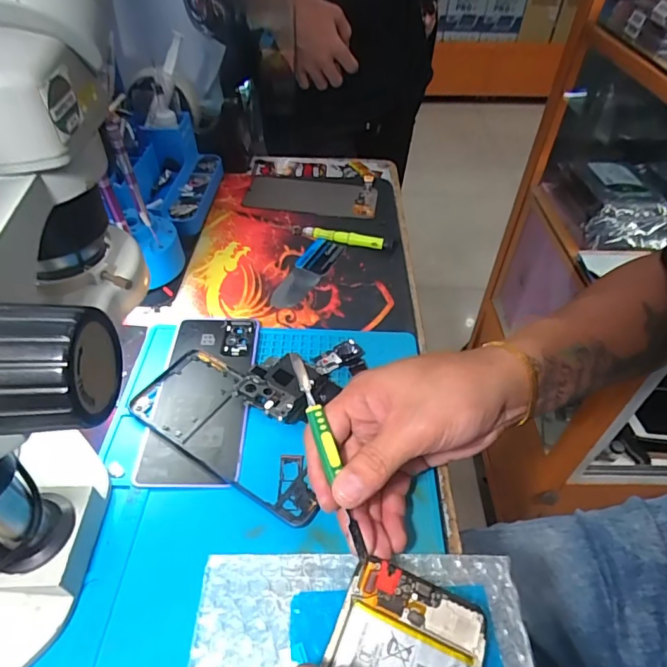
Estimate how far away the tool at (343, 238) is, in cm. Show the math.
Edges: (293, 230), (393, 244)
Actual size across the view ≈ 10.8 cm
Size in pixels = √((393 - 293)² + (244 - 230)²) = 101 px
Focal length ≈ 480 px
Distance from the camera = focal length × actual size / size in pixels = 480 × 10.8 / 101 = 51.3 cm
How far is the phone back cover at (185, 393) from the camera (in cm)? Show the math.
Edges: (201, 319), (175, 488)
Actual size across the view ≈ 13.0 cm
Size in pixels = √((201 - 175)² + (488 - 319)²) = 171 px
Distance from the camera = focal length × actual size / size in pixels = 480 × 13.0 / 171 = 36.5 cm
